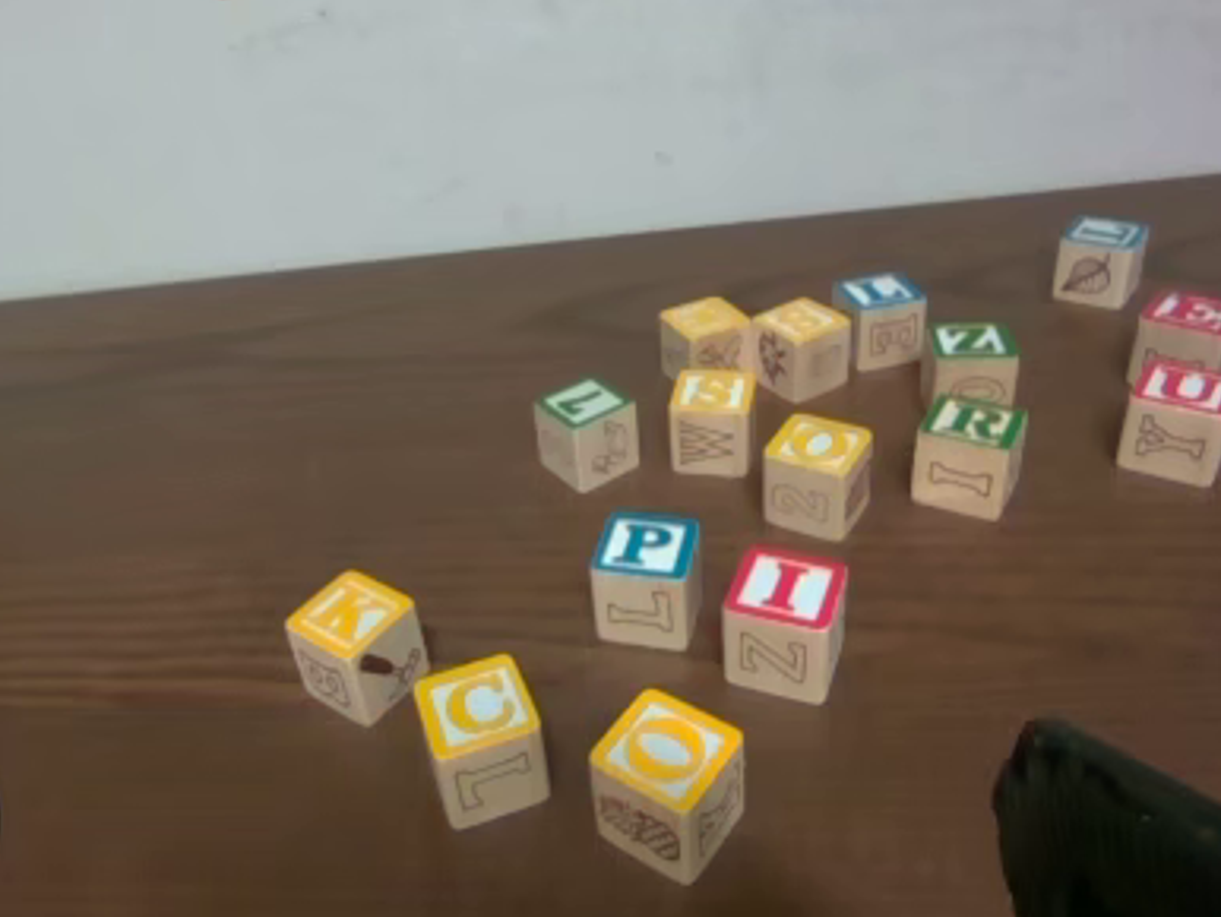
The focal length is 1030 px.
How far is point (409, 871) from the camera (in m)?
0.273
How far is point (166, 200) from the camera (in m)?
0.620
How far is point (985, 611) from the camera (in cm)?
32.1
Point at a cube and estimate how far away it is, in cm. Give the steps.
Position in the image: (672, 750)
Edges: (601, 743), (737, 824)
Size in the image = √((737 − 601)² + (824 − 743)²) = 158 px
Physical size ≈ 4.1 cm
Depth = focal length × physical size / size in the image = 1030 × 4.1 / 158 = 26.7 cm
